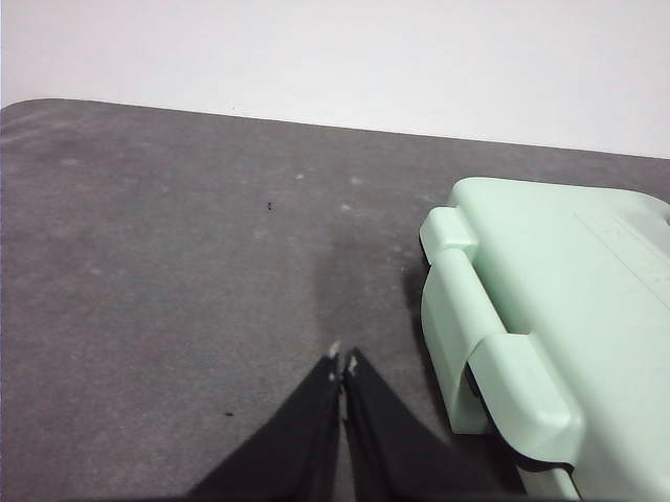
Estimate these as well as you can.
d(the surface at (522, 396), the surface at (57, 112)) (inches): 25.6
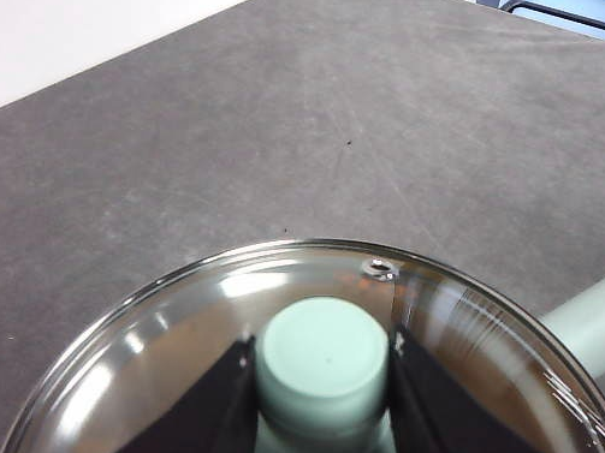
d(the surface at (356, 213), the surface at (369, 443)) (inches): 12.5
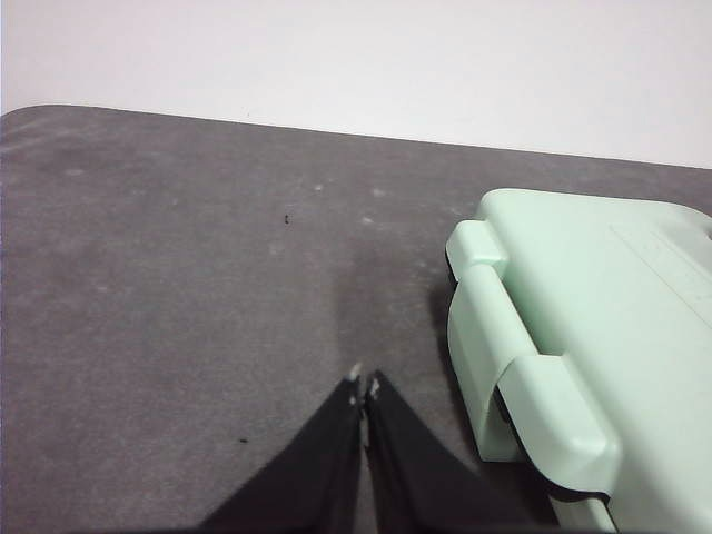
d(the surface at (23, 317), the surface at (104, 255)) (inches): 3.1
